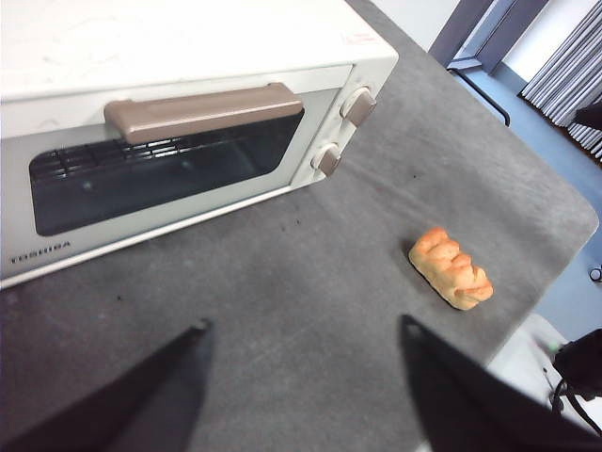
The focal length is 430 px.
The span of the small golden-orange lumpy bun from edge to edge is 5.9 centimeters.
The overall length of the small golden-orange lumpy bun works out to 10.5 centimeters.
The image puts the small golden-orange lumpy bun at a depth of 51.4 centimeters.
